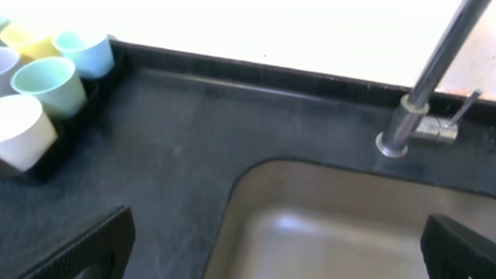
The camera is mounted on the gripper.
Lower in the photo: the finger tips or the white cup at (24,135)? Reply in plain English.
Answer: In the photo, the finger tips appear lower than the white cup at (24,135).
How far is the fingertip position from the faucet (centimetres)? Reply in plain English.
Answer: 35.9 centimetres, roughly.
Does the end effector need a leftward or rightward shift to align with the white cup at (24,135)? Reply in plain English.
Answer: I'd say left.
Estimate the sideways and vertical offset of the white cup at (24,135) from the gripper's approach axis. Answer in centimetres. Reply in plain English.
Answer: It's 30.2 centimetres left and 10.1 centimetres down in the gripper's frame.
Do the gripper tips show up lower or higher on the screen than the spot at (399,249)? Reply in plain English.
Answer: In the frame, the gripper tips appear higher than the spot at (399,249).
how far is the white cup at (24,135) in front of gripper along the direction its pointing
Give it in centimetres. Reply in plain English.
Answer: 21.7 centimetres in the pointing direction.
